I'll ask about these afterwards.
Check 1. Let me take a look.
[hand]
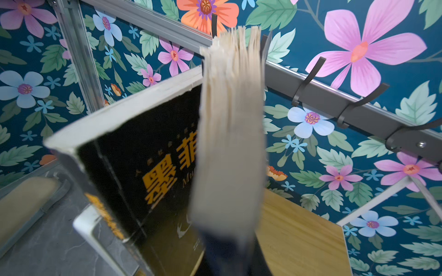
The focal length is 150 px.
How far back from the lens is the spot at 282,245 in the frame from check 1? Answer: 24.8 centimetres.
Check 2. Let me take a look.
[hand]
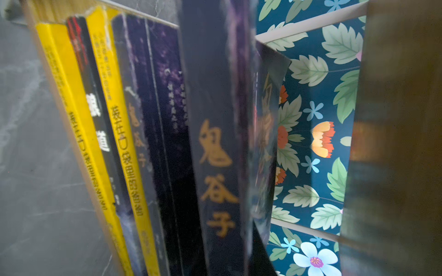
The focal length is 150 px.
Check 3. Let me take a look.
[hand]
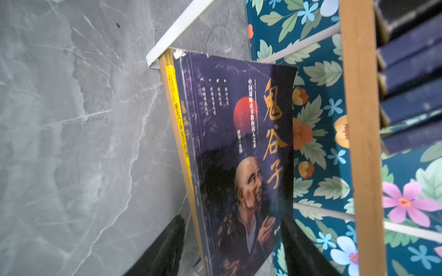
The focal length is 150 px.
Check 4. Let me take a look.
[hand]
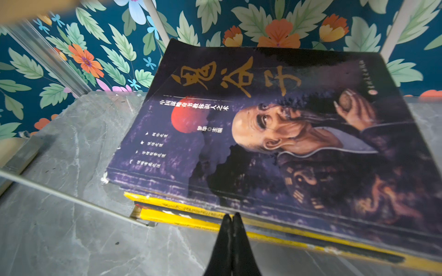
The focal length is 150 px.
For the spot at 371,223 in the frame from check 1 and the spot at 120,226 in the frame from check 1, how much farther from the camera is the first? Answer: 29.1 centimetres.
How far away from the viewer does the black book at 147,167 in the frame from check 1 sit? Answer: 8.6 centimetres.
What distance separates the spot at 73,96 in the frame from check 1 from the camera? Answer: 47.2 centimetres.
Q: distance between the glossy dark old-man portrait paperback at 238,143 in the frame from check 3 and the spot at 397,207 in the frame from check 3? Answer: 33.0 centimetres.
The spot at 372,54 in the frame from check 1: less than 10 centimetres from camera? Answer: No.
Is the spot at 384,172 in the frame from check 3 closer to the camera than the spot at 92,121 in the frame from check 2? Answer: No.
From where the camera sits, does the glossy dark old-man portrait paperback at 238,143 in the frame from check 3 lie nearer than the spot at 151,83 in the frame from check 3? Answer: Yes.
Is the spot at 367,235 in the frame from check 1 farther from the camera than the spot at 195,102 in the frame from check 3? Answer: Yes.
